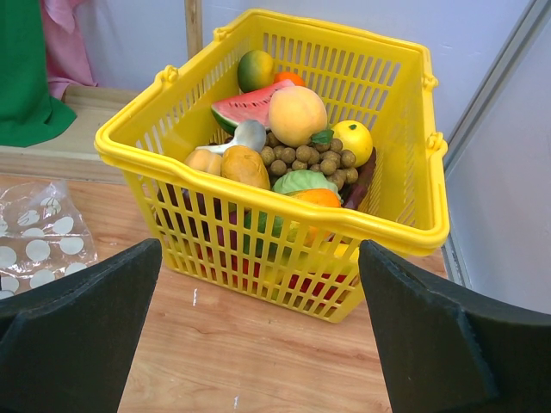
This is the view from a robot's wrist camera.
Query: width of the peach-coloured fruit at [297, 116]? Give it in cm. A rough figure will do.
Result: around 8 cm
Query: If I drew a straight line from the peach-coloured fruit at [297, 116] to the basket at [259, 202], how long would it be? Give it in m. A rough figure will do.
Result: around 0.20 m
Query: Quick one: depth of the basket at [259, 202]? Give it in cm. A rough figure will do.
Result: around 27 cm
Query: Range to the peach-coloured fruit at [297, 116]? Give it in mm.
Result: around 433 mm
